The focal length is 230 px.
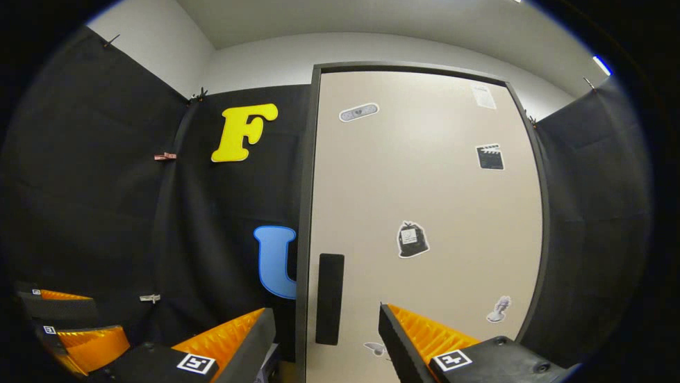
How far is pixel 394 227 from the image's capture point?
267 millimetres

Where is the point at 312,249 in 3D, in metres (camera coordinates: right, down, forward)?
(-0.035, 0.086, 0.277)

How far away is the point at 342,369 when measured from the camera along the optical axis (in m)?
0.226

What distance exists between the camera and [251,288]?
63.5cm

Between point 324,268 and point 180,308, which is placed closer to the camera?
point 324,268

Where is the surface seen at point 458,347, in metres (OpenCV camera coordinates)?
(0.058, 0.079, 0.067)

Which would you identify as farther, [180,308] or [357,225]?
[180,308]

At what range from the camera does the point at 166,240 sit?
0.650m

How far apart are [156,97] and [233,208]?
28.76 inches

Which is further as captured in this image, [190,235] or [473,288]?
[190,235]

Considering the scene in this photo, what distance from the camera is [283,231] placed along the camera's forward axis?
2.212 ft

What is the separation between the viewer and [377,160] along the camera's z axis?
29.1 cm

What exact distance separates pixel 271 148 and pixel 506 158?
743 millimetres

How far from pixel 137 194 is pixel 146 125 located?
0.339m

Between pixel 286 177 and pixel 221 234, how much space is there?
330mm

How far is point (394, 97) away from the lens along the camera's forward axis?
0.310 meters

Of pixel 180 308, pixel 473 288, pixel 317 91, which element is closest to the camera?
pixel 473 288

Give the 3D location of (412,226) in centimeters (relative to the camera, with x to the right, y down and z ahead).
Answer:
(9.1, 4.9, 26.4)

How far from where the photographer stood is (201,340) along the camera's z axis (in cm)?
7.1

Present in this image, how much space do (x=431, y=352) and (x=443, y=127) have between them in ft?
1.007

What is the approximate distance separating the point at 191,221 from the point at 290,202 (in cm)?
40.4

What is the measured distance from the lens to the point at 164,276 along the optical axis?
60.6 centimetres

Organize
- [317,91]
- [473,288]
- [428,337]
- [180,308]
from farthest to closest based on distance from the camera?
1. [180,308]
2. [317,91]
3. [473,288]
4. [428,337]
